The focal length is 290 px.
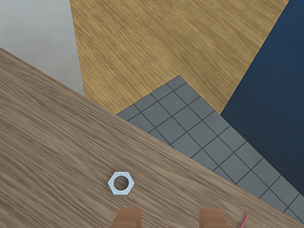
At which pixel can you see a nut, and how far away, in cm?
[119, 177], 33.2 cm

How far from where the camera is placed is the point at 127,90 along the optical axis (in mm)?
1349

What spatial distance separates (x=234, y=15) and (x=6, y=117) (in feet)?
5.297

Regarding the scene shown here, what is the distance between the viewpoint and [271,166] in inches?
14.59

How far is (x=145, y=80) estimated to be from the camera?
54.63 inches

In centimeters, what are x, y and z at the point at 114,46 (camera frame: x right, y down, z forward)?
(-19.0, -34.4, 147.7)

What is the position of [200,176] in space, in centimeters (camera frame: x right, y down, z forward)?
(5.9, 7.6, 35.3)

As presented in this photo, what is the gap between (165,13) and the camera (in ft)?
5.394

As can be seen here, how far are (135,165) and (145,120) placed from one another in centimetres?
6.5

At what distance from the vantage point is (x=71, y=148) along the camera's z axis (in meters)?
0.354

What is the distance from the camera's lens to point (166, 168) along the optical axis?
35.3 centimetres

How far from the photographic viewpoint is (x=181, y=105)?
40.3 centimetres

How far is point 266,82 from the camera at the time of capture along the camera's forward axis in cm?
71.8
